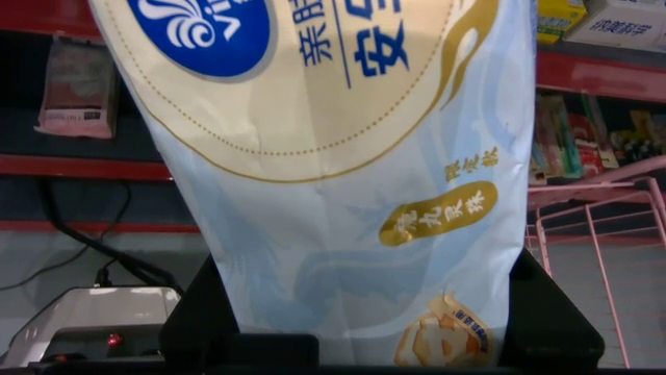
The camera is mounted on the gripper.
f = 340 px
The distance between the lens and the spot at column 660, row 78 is 40.6cm.
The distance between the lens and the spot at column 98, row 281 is 100.4cm.
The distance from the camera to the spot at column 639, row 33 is 36.7cm.
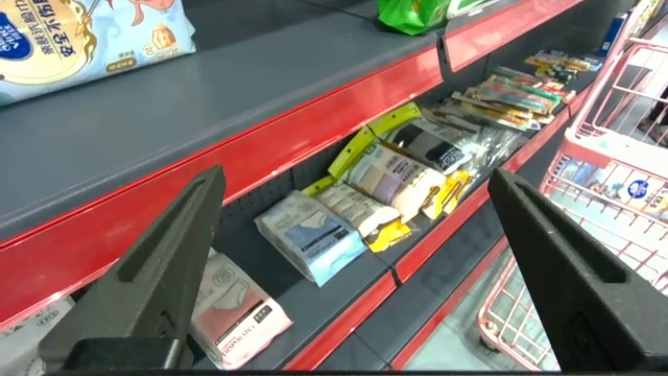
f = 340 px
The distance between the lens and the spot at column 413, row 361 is 99.0cm.
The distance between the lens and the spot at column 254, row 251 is 69.0cm.
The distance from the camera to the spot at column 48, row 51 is 26.1cm.
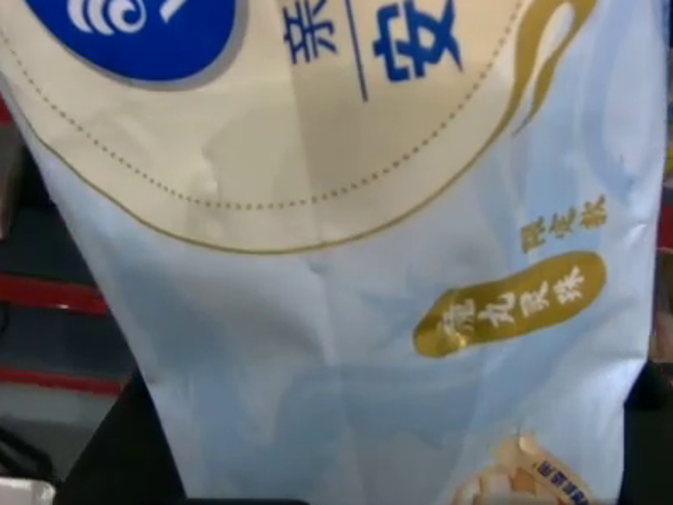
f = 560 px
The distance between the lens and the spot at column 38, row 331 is 106.2cm.
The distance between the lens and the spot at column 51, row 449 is 107.2cm.
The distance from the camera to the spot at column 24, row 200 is 75.3cm.
